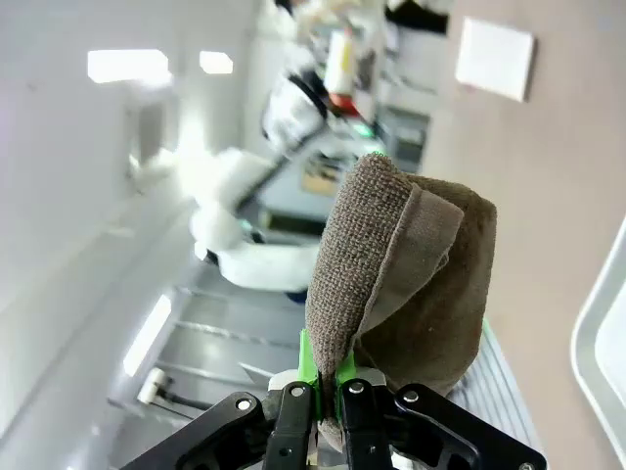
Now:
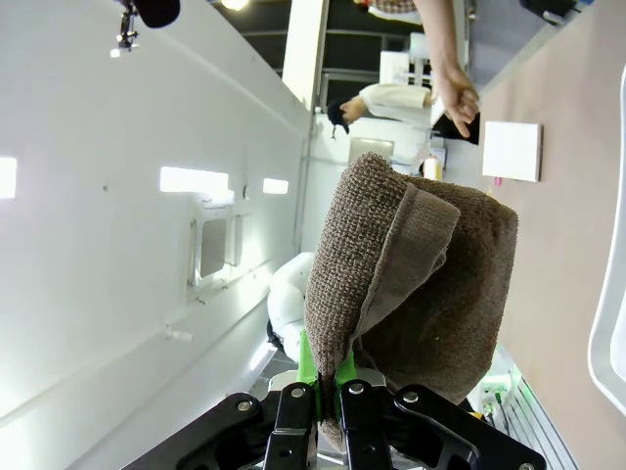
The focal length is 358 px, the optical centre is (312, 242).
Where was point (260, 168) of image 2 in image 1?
[200, 45]
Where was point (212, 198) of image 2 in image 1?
[149, 82]
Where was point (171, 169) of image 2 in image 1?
[101, 54]
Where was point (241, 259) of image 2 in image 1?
[180, 144]
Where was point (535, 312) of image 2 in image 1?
[504, 250]
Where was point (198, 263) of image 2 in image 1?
[136, 153]
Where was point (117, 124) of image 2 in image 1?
[43, 20]
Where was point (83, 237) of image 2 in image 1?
[12, 147]
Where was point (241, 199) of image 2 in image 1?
[180, 80]
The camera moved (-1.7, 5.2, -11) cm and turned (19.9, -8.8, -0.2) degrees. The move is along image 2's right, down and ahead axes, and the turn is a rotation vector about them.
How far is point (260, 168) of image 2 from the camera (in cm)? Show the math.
In image 1: (200, 45)
Lens distortion: too large to triangulate
Depth by eye ≈ 395.8 cm
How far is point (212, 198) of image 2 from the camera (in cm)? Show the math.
In image 1: (149, 82)
Lens distortion: too large to triangulate
Depth by eye ≈ 303.5 cm
